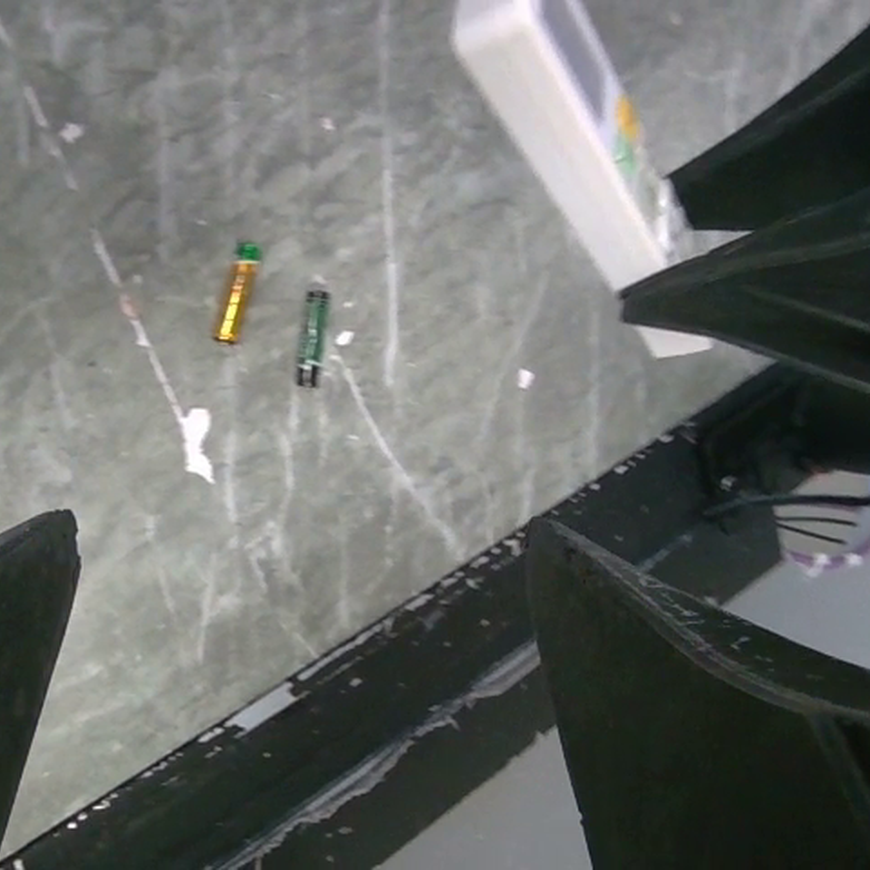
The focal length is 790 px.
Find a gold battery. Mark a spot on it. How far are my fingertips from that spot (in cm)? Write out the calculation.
Where the fingertips would meet: pixel (297, 531), depth ≈ 14.9 cm
Gold battery: pixel (236, 296), depth ≈ 33.0 cm
Ahead = object depth - fingertip depth = 33.0 - 14.9 = 18.1 cm
Right of the fingertips ≈ -3.3 cm
Down from the fingertips ≈ -7.8 cm
Distance = sqrt(ahead^2 + right^2 + down^2) = sqrt(18.1^2 + (-3.3)^2 + (-7.8)^2) = 20.0 cm
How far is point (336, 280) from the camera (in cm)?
35.7
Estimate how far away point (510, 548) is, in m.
0.42
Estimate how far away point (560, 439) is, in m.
0.42
